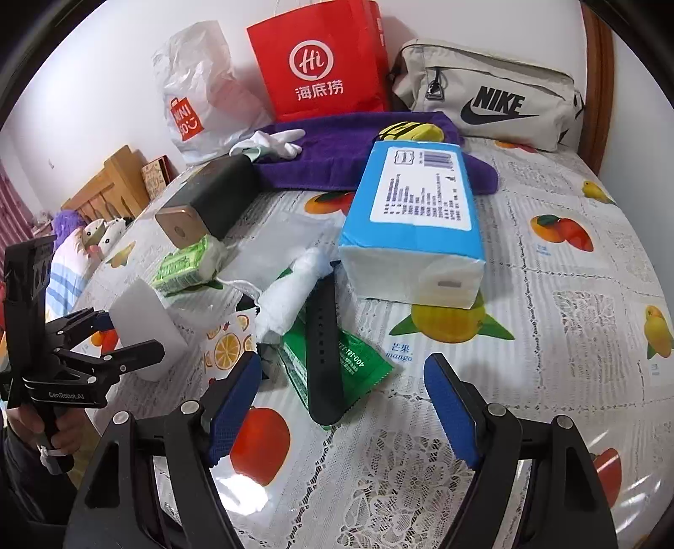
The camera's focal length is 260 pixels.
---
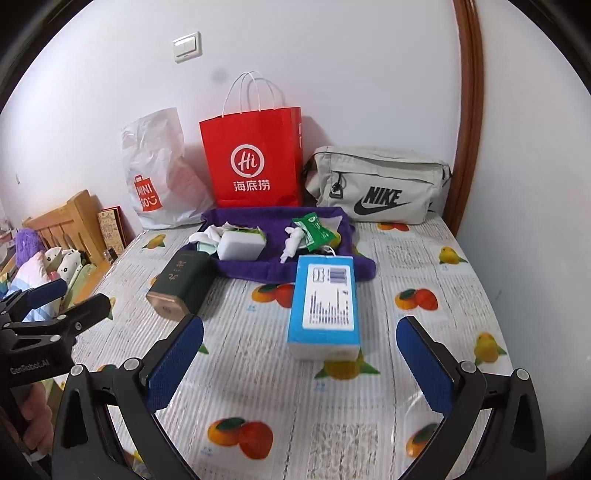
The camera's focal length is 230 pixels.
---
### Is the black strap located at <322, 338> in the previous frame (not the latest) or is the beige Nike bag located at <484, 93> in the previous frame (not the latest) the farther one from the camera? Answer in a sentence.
My answer is the beige Nike bag.

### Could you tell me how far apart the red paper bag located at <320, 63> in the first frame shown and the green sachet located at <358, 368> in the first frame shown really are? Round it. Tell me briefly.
48 cm or so.

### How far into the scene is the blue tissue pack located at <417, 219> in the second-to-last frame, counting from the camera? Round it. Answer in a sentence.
I'd estimate 15 cm.

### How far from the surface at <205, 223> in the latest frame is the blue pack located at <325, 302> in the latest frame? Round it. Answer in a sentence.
I'd say 37 cm.

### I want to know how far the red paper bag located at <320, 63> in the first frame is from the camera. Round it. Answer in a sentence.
I'd estimate 33 cm.

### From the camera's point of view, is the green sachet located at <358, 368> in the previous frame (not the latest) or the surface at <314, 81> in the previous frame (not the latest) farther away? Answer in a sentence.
That would be the surface at <314, 81> in the previous frame (not the latest).

